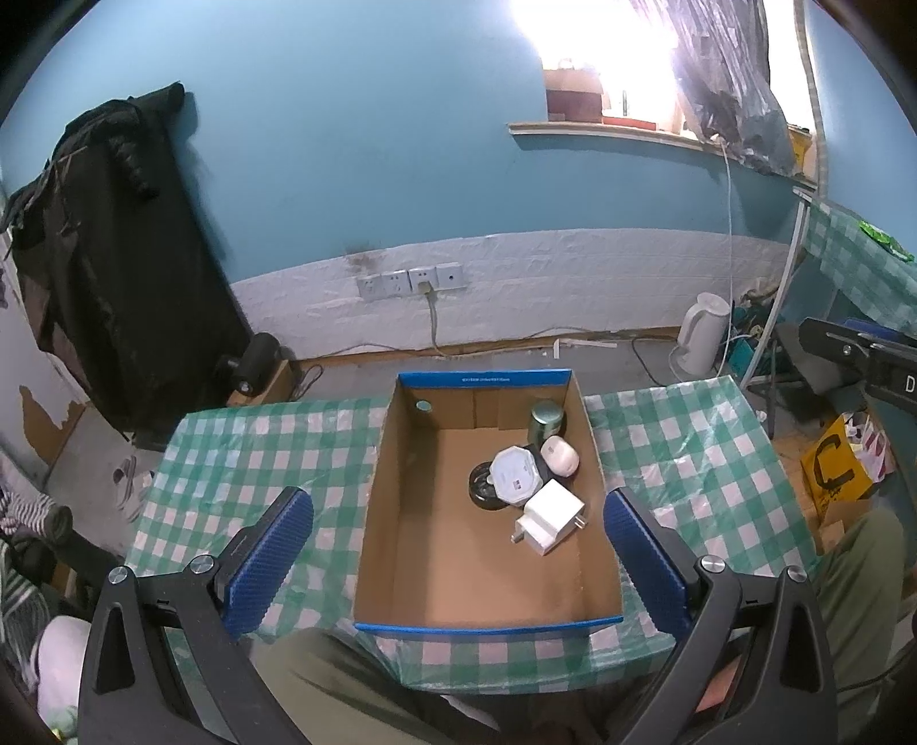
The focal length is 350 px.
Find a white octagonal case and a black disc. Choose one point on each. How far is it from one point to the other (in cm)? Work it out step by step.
White octagonal case: pixel (515, 475), depth ≈ 39.3 cm
Black disc: pixel (479, 487), depth ≈ 42.3 cm
Offset in the image plane ≈ 4.5 cm
Depth offset = 42.3 - 39.3 = 3.0 cm
Total distance = √(offset in the image plane² + depth offset²) = √(4.5² + 3.0²) = 5.4 cm
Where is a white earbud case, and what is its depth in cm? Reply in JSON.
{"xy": [561, 455], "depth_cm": 40.1}
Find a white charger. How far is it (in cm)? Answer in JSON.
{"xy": [551, 525], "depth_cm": 35.0}
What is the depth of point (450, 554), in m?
0.385
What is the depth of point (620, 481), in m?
0.446
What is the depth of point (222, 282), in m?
1.033
